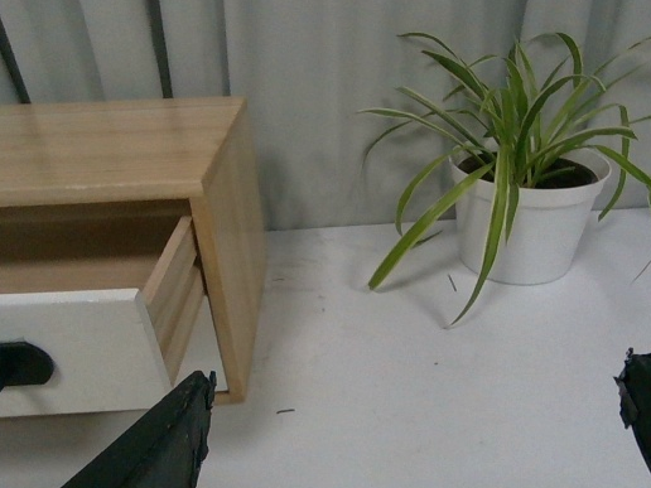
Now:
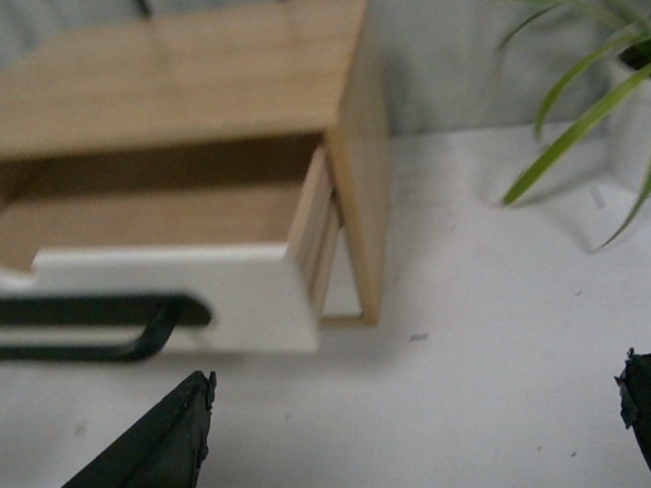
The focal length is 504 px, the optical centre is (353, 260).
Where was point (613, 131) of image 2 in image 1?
[460, 226]
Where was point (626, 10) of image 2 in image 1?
[463, 130]
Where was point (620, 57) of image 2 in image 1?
[461, 165]
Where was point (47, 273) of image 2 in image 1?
out of view
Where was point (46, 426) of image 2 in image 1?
out of view
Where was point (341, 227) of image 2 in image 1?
[205, 295]
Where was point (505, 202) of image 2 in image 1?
[370, 286]
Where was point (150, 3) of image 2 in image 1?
[29, 97]
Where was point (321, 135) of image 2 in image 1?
[186, 203]
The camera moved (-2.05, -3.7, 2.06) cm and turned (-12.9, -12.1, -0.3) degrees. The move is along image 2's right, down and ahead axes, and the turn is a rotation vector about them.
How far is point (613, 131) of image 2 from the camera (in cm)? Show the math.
Match in image 1: (460, 226)
Lens distortion: small
Without the rotation = (460, 226) rotated by (12.9, 12.1, 0.3) degrees = (587, 102)
Shift in y = 102 − 131 = -29 px
Pixels from centre = 102 − 260 = -158 px
Depth = (focal length × move down − pixels from centre × move ahead) ÷ shift = (504 × (-3.7) − (-158) × 2.06) ÷ (-29) = (-1864.8 − (-325.48)) ÷ (-29) = -1539.32 ÷ (-29) = 53.1 cm
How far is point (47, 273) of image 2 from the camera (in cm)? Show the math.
Match in image 1: out of view, so can't triangulate
Estimated depth ≈ 26.2 cm
